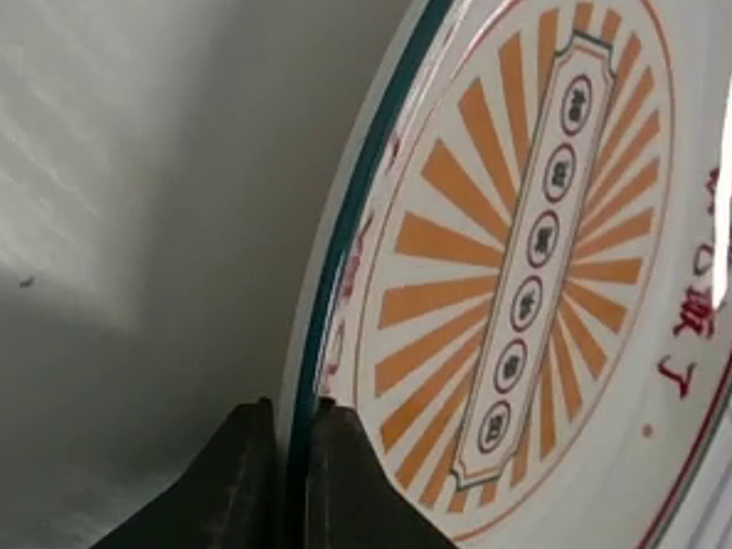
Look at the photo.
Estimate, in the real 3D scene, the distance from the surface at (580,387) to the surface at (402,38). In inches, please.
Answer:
Around 4.8 in, point to point.
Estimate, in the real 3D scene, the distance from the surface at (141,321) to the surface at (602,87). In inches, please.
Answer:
Around 4.5 in, point to point.
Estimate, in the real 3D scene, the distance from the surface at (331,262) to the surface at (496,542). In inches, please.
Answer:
Around 4.6 in, point to point.
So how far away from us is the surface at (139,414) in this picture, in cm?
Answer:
13.0 cm from the camera.
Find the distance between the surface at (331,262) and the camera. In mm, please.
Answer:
The camera is 130 mm from the surface at (331,262).
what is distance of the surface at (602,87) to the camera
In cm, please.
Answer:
About 19.9 cm.
